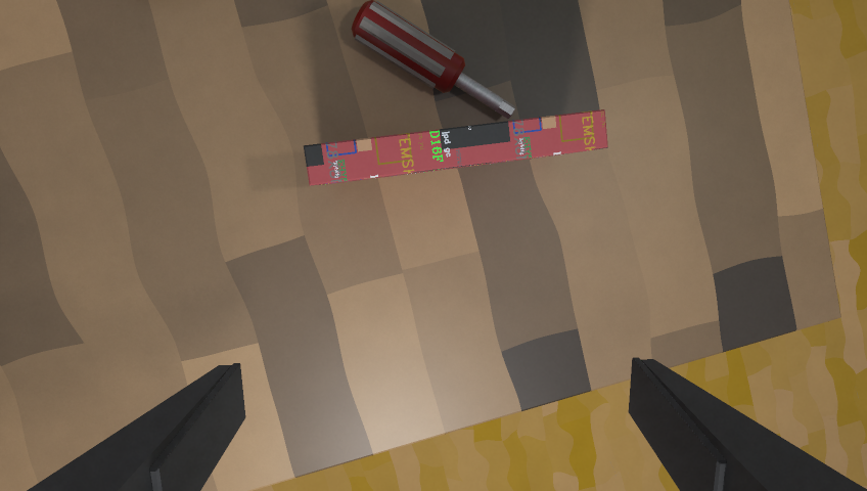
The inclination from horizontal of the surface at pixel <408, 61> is 53°.
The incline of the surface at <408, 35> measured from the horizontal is 7°.
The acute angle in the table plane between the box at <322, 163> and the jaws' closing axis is 6°.
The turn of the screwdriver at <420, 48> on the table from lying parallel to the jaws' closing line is 32°.
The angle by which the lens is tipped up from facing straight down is 8°.
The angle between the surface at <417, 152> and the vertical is 90°.
